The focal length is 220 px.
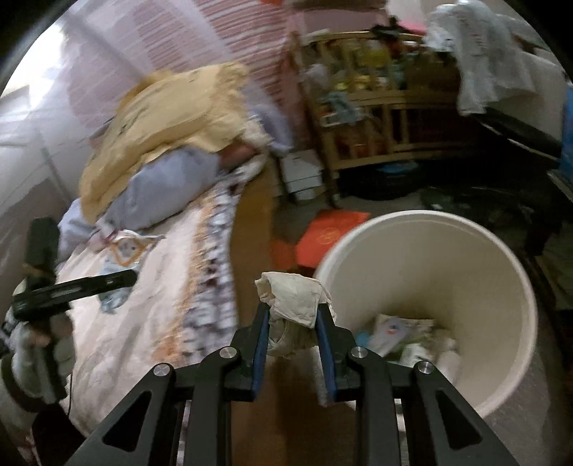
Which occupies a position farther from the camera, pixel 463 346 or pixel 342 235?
pixel 342 235

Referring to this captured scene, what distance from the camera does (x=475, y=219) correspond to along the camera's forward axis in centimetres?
71.3

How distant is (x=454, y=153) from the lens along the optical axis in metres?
0.81

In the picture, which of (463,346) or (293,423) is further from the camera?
(463,346)

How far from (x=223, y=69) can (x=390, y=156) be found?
788mm

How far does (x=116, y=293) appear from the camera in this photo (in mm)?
311

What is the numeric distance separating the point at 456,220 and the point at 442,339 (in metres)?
0.22

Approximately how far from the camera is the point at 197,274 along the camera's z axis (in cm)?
28.9

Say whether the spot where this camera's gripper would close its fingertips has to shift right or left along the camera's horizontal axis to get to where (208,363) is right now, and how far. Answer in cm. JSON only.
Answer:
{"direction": "left", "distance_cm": 2.9}

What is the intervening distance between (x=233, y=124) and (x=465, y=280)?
505 millimetres

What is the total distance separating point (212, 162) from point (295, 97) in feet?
3.66

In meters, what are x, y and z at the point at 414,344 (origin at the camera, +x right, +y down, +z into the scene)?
(0.207, 0.148, 0.299)

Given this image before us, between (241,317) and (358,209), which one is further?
(358,209)

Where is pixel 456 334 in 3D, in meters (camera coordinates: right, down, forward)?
(0.306, 0.145, 0.296)

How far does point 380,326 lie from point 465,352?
175 millimetres

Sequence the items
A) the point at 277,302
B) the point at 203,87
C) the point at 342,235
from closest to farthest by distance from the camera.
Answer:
the point at 277,302 < the point at 203,87 < the point at 342,235

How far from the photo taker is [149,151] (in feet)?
1.30

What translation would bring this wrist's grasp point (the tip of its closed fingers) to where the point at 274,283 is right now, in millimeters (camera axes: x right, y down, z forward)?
(-9, -20, 2)

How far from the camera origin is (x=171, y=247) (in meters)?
0.38

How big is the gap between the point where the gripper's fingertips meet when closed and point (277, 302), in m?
0.01

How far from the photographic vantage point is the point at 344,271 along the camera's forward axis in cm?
26.4

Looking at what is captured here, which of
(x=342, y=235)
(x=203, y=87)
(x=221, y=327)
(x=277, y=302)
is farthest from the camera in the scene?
(x=342, y=235)

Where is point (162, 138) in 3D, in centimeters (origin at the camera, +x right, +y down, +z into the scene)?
(-27.9, -25.5, 38.1)

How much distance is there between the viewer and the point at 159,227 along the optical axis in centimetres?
47.8

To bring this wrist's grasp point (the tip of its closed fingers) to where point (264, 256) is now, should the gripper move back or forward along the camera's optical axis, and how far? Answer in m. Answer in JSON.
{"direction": "forward", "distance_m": 0.163}

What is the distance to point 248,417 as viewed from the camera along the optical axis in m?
0.15

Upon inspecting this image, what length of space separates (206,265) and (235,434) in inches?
8.60
